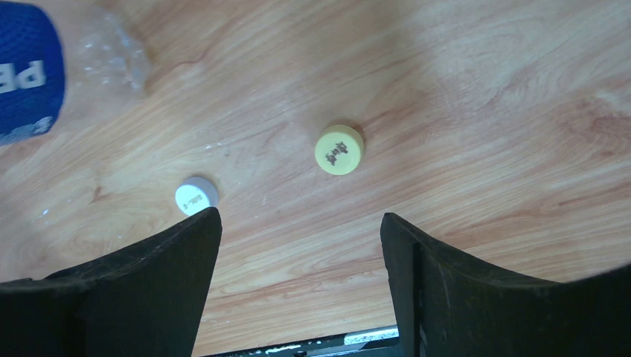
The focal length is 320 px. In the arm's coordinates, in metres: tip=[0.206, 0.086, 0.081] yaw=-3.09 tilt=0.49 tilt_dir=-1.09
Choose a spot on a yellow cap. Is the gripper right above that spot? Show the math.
Yellow cap: pixel (340, 143)
Going straight down, the gripper lands at: (324, 166)
Offset right in the image ≈ 0.010 m
Offset up in the image ≈ 0.017 m
Image right, in the arm's axes = (cos(yaw), sin(yaw)) = (cos(-3.09), sin(-3.09)) = (-0.999, -0.052)
Image up, in the arm's axes = (-sin(yaw), cos(yaw)) = (0.052, -0.999)
Move = offset right * image right + offset up * image up = 0.010 * (-0.999, -0.052) + 0.017 * (0.052, -0.999) = (-0.009, -0.018) m
Goal = tip + move = (0.206, 0.086) + (-0.009, -0.018) = (0.197, 0.068) m
Distance to move = sqrt((-0.009)^2 + (-0.018)^2) = 0.02012 m
Lined up (within 0.02 m)? 0.02012 >= 0.02, so no
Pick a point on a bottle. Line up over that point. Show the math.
Bottle: pixel (73, 47)
Going straight down, the gripper lands at: (324, 166)
Offset right in the image ≈ -0.177 m
Offset up in the image ≈ 0.070 m
Image right, in the arm's axes = (cos(yaw), sin(yaw)) = (cos(-3.09), sin(-3.09)) = (-0.999, -0.052)
Image up, in the arm's axes = (-sin(yaw), cos(yaw)) = (0.052, -0.999)
Move = offset right * image right + offset up * image up = -0.177 * (-0.999, -0.052) + 0.070 * (0.052, -0.999) = (0.180, -0.061) m
Goal = tip + move = (0.206, 0.086) + (0.180, -0.061) = (0.386, 0.025) m
Distance to move = sqrt(0.180^2 + (-0.061)^2) = 0.190 m
Already lined up (within 0.02 m)? 0.190 >= 0.02, so no
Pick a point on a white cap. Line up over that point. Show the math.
White cap: pixel (196, 193)
Going straight down, the gripper lands at: (324, 166)
Offset right in the image ≈ -0.096 m
Offset up in the image ≈ -0.029 m
Image right, in the arm's axes = (cos(yaw), sin(yaw)) = (cos(-3.09), sin(-3.09)) = (-0.999, -0.052)
Image up, in the arm's axes = (-sin(yaw), cos(yaw)) = (0.052, -0.999)
Move = offset right * image right + offset up * image up = -0.096 * (-0.999, -0.052) + (-0.029) * (0.052, -0.999) = (0.094, 0.034) m
Goal = tip + move = (0.206, 0.086) + (0.094, 0.034) = (0.300, 0.120) m
Distance to move = sqrt(0.094^2 + 0.034^2) = 0.100 m
Already lined up (within 0.02 m)? 0.100 >= 0.02, so no
